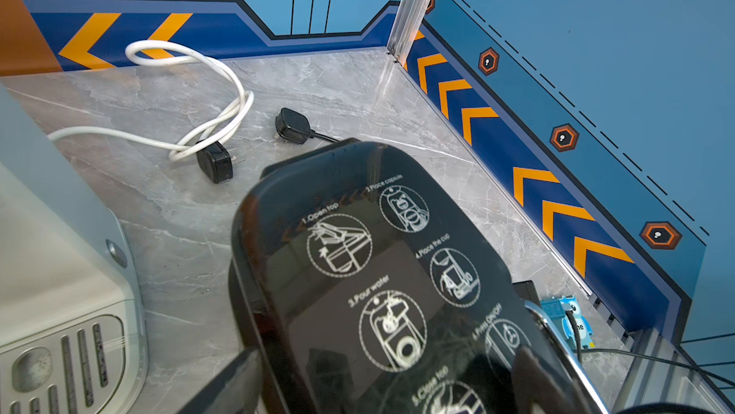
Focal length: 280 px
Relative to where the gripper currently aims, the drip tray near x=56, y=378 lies 24.4 cm left and 11.6 cm down.
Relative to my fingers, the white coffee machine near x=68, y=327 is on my left.
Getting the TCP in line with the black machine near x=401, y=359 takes 0.4 cm right and 0.6 cm up.
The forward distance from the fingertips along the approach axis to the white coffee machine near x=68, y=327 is 9.6 cm.
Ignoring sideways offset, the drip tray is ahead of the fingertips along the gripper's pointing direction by 6.9 cm.
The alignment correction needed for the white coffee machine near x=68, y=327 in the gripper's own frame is 25.3 cm left and 9.7 cm down.
